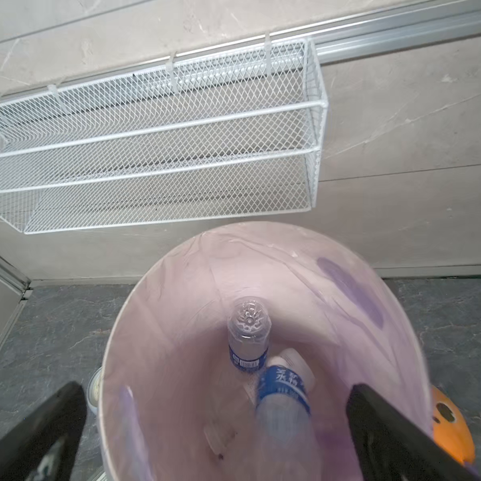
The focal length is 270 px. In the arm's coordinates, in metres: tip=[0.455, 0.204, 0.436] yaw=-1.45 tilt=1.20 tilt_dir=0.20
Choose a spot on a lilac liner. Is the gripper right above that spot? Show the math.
Lilac liner: pixel (182, 333)
Going straight down, the gripper lands at: (268, 470)
Gap right in the image ≈ -0.090 m
Gap up in the image ≈ 0.131 m
Image right, in the arm's axes = (cos(yaw), sin(yaw)) = (cos(-1.45), sin(-1.45)) = (0.121, -0.993)
Image up, in the arm's axes = (-sin(yaw), cos(yaw)) = (0.993, 0.121)
Move = gap right · image right + gap up · image up = -0.090 · (0.121, -0.993) + 0.131 · (0.993, 0.121) = (0.119, 0.105) m
New position = tip + move = (0.455, 0.204) + (0.119, 0.105) = (0.574, 0.309) m
Length of the move = √(0.119² + 0.105²) = 0.159 m
Lined up (within 0.02 m)? 0.159 ≥ 0.02, so no
